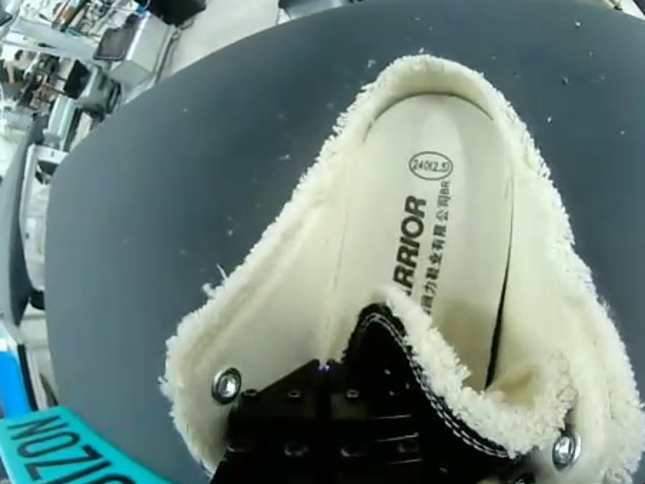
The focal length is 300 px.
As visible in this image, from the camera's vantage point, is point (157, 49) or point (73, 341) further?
point (157, 49)

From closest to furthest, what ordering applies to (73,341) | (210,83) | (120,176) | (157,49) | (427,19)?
1. (427,19)
2. (210,83)
3. (120,176)
4. (73,341)
5. (157,49)

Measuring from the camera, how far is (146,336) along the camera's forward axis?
205 millimetres

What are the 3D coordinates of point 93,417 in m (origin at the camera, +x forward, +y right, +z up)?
(0.249, -0.292, -0.217)

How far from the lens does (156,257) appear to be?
0.205 m

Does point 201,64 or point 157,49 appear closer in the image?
point 201,64

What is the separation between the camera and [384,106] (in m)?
0.112

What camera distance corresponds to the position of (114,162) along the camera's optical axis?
252mm

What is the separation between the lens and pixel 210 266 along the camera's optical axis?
182mm

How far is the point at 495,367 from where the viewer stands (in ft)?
0.312

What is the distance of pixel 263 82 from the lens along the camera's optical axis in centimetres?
18.4

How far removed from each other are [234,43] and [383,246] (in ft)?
0.696

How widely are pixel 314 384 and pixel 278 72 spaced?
0.186 metres

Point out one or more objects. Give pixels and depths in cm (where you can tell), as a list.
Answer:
- tongue (430, 384)
- insole (435, 242): 10.9 cm

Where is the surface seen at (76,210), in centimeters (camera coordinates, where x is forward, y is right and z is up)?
(28.5, -31.0, 4.4)

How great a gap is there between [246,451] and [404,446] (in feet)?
0.141

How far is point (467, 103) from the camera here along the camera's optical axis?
0.325 ft

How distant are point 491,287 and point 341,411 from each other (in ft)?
0.229
